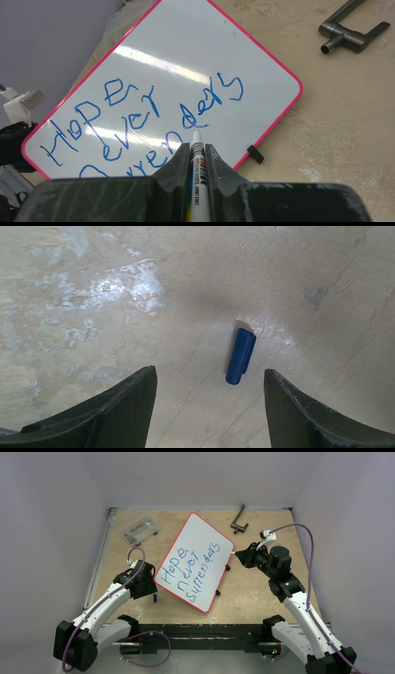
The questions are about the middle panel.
**Do you know how far the fingertips are from the blue cap at pixel (241, 356)?**
0.052 m

